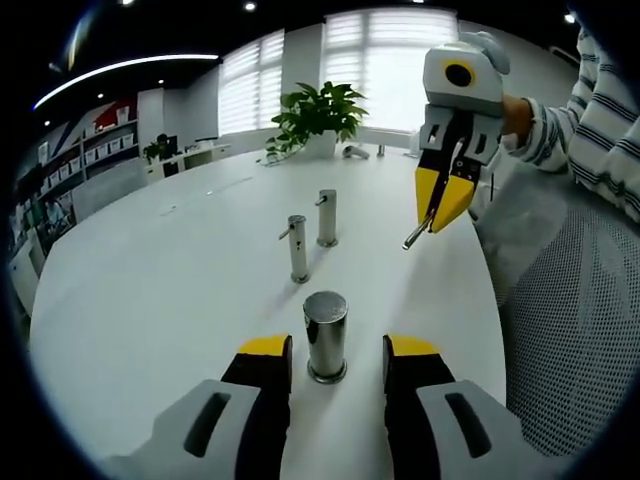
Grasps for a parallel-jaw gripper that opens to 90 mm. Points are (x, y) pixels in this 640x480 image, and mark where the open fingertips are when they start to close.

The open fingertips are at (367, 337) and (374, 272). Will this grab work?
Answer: No

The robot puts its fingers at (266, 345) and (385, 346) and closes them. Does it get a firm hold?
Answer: Yes

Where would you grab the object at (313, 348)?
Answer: [[277, 342], [372, 335]]

